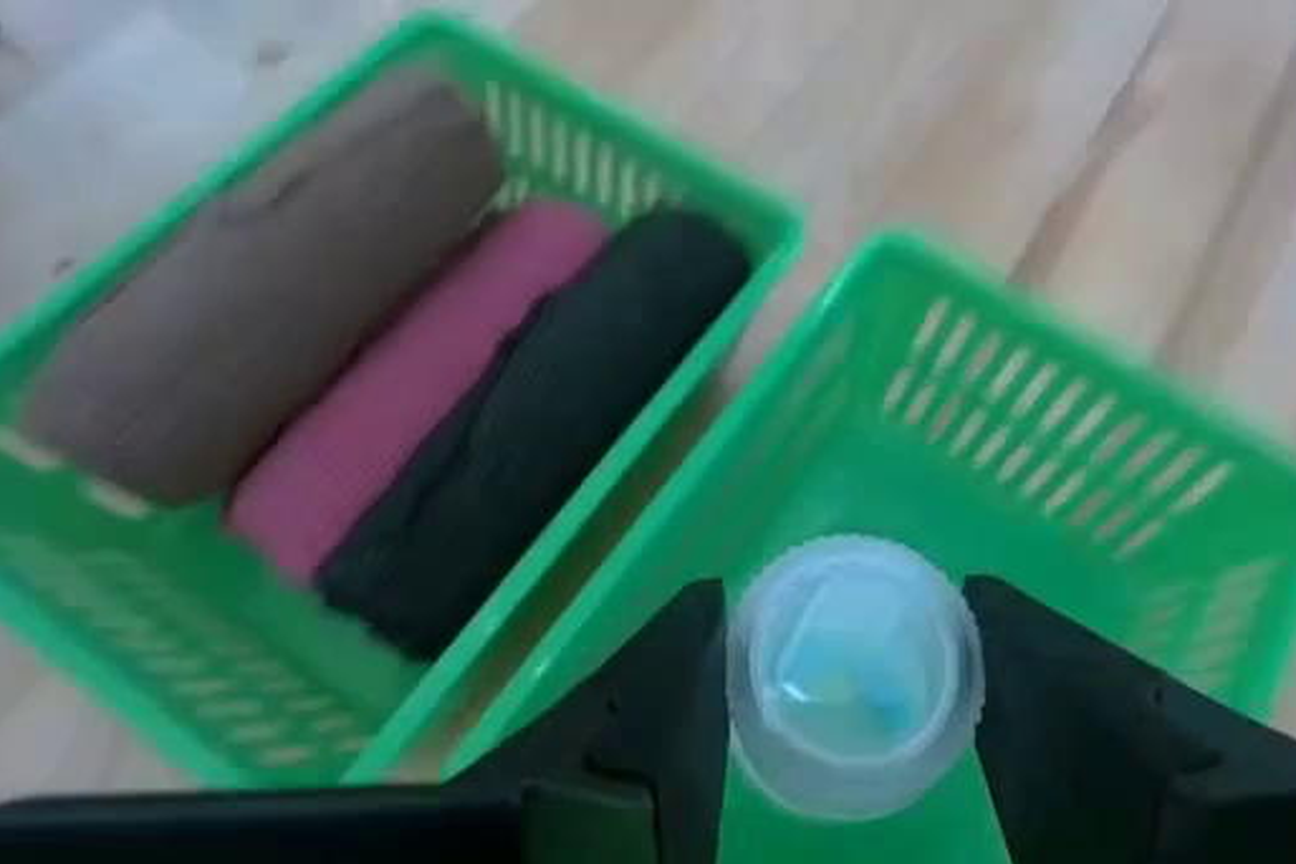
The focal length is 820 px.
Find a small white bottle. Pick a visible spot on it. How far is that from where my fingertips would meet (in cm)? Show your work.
Where the fingertips would meet: at (845, 606), depth ~ 11.0 cm
Small white bottle: at (852, 675), depth ~ 9.6 cm
Ahead = object depth - fingertip depth = 9.6 - 11.0 = -1.4 cm
Right of the fingertips ~ 0.0 cm
Down from the fingertips ~ 0.6 cm
Total distance = sqrt(ahead**2 + right**2 + down**2) = sqrt((-1.4)**2 + 0.0**2 + 0.6**2) = 1.5 cm
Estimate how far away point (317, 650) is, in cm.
19.1
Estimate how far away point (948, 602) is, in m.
0.10
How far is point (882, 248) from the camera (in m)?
0.19
